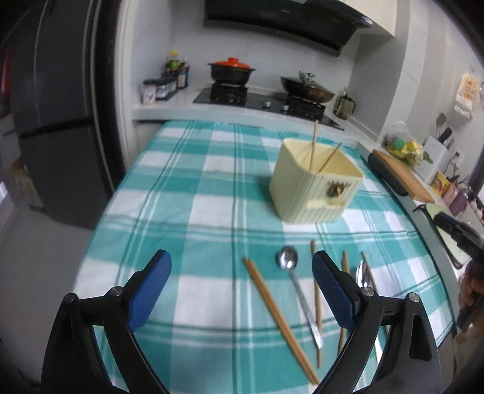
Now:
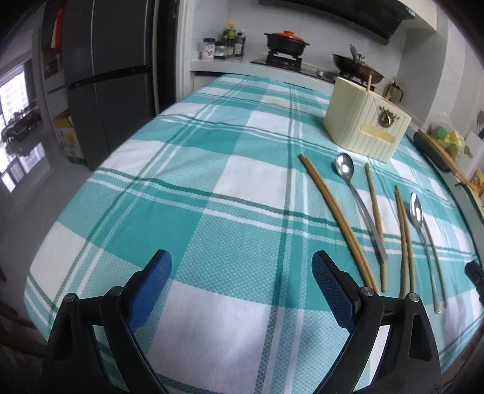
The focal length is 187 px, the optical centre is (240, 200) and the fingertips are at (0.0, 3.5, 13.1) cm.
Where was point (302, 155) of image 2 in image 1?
[245, 255]
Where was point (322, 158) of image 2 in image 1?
[266, 252]
